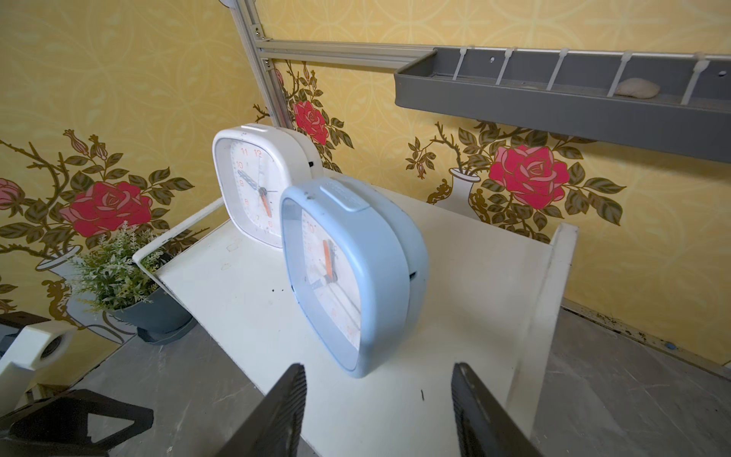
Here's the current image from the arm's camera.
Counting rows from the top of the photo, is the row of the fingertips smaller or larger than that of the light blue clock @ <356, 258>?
larger
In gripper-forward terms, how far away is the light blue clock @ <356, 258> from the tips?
1.3 inches
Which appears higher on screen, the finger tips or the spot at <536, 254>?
the spot at <536, 254>
